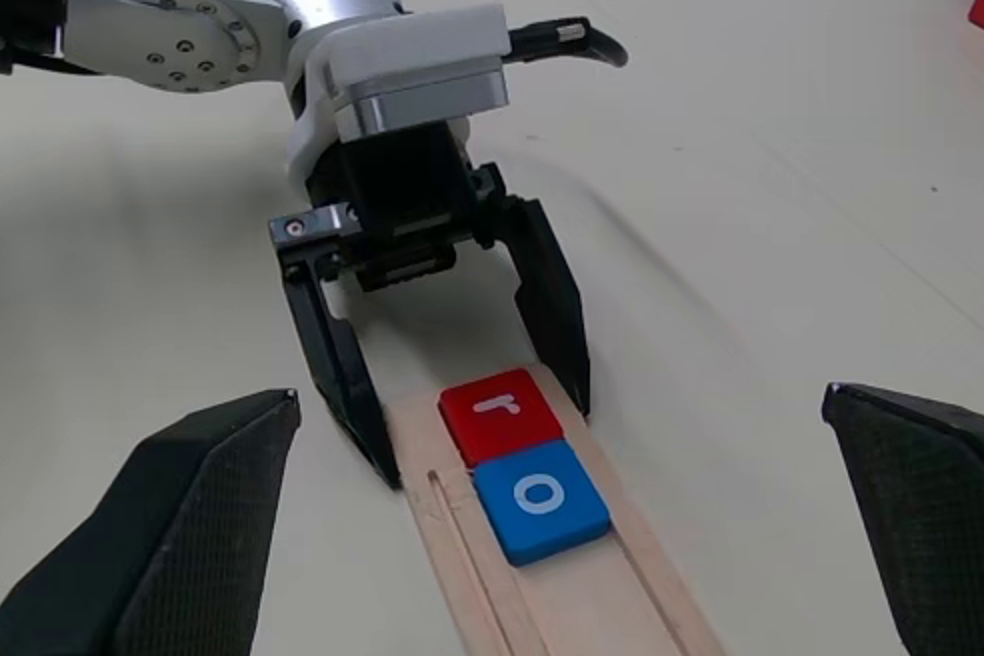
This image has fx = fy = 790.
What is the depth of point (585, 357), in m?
0.259
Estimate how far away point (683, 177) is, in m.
0.369
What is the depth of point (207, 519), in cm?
7.2
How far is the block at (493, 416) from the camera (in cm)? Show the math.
True size ≈ 3.3 cm
Edge pixels: (450, 431), (544, 400)
Apparent size = sqrt((544 - 450)^2 + (431 - 400)^2) = 99 px
Depth = focal length * true size / apparent size = 790 * 3.3 / 99 = 26.3 cm
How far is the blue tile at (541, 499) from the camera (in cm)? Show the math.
True size ≈ 3.3 cm
Edge pixels: (490, 519), (591, 481)
Apparent size = sqrt((591 - 490)^2 + (519 - 481)^2) = 108 px
Depth = focal length * true size / apparent size = 790 * 3.3 / 108 = 24.1 cm
